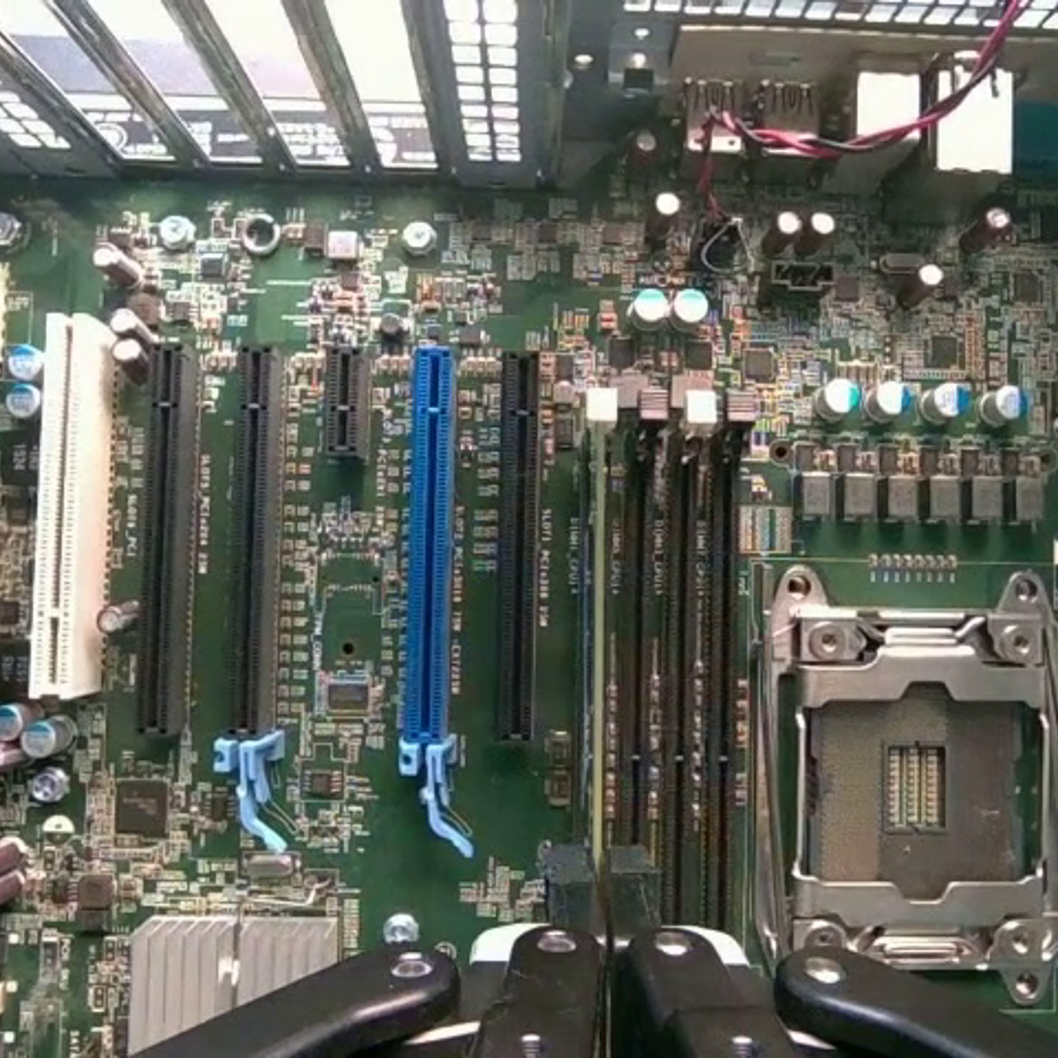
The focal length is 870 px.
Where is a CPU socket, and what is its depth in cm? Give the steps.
Position in the image: (913, 814)
Edge pixels: (757, 781), (1056, 789)
Span in the image = √((1056 − 757)² + (789 − 781)²) = 299 px
True span ≈ 7.3 cm
Distance = focal length × true span ÷ span in the image = 870 × 7.3 ÷ 299 = 21.2 cm
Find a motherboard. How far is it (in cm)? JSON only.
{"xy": [417, 545], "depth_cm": 20.2}
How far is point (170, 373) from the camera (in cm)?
20.1
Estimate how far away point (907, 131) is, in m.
0.183
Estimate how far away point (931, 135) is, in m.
0.190
